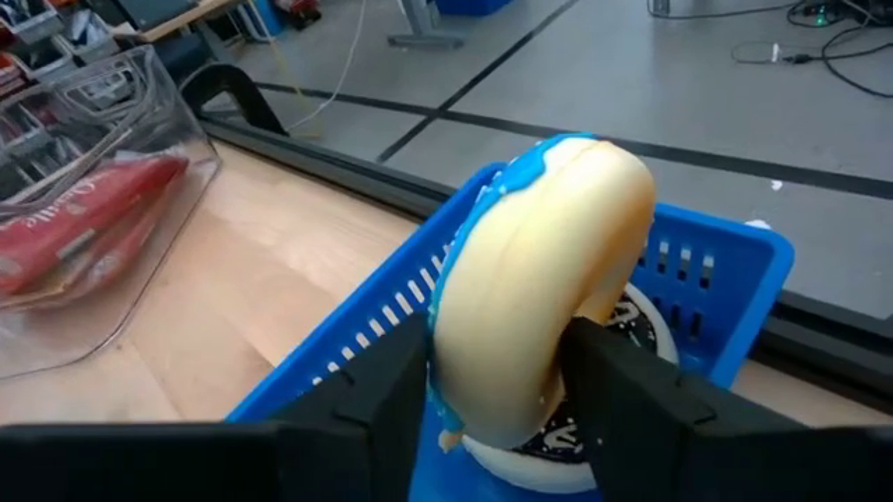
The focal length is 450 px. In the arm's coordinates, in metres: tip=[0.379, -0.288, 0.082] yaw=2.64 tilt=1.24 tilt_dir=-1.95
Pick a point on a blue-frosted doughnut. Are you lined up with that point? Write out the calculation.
Blue-frosted doughnut: at (543, 265)
Spot straight below the gripper: (492, 328)
Gap right in the picture ≈ 0.016 m
Gap up in the picture ≈ -0.007 m (as if seen from straight overhead; perspective puts the point's pixel above the landing spot)
Picture right, in the arm's axes = (cos(yaw), sin(yaw)) = (cos(2.64), sin(2.64)) = (-0.877, 0.481)
Picture up, in the arm's axes = (-sin(yaw), cos(yaw)) = (-0.481, -0.877)
Move = gap right × picture right + gap up × picture up = 0.016 × (-0.877, 0.481) + (-0.007) × (-0.481, -0.877) = (-0.011, 0.014) m
Goal = tip + move = (0.379, -0.288) + (-0.011, 0.014) = (0.368, -0.274) m
Length of the move = √((-0.011)² + 0.014²) = 0.018 m
Lined up (within 0.02 m)? 0.018 < 0.02, so yes
